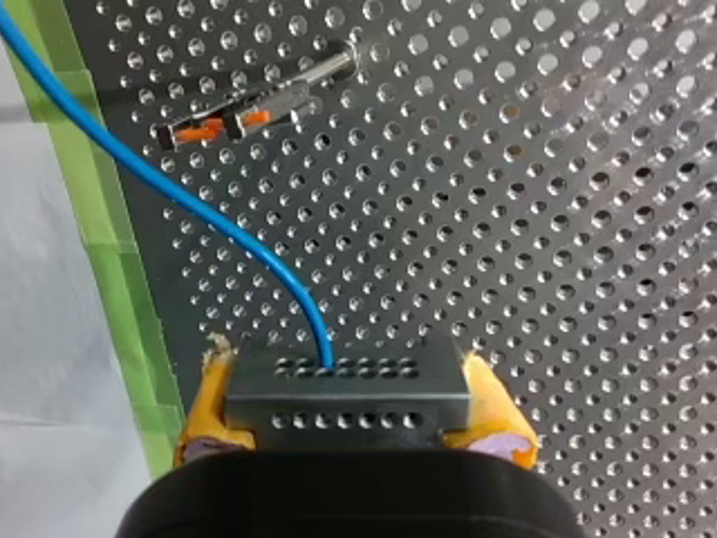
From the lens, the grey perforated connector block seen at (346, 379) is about 11.6 centimetres away.
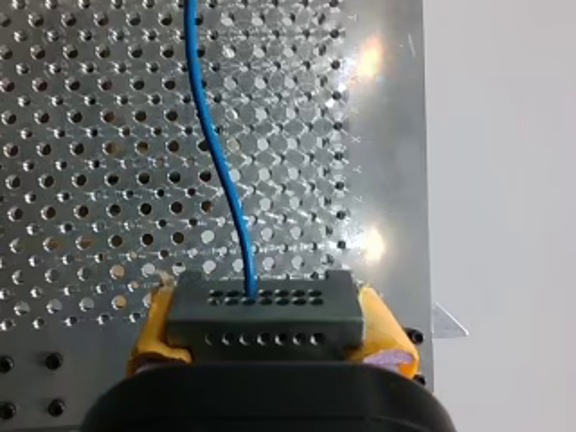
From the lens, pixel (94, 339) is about 34.4 centimetres away.
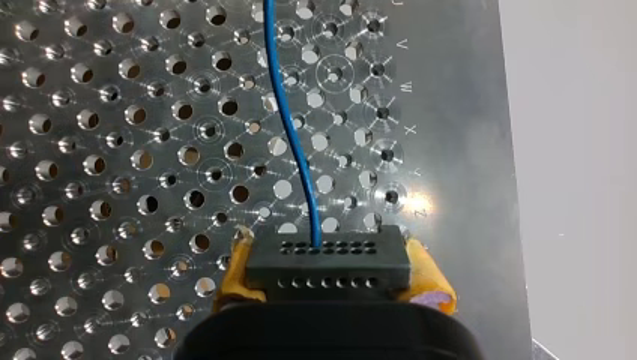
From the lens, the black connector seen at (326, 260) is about 11.2 centimetres away.
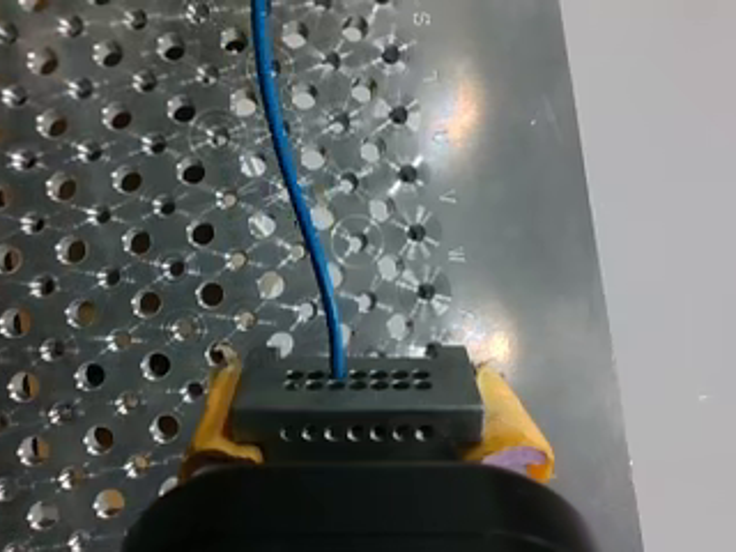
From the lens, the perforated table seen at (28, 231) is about 21.4 centimetres away.
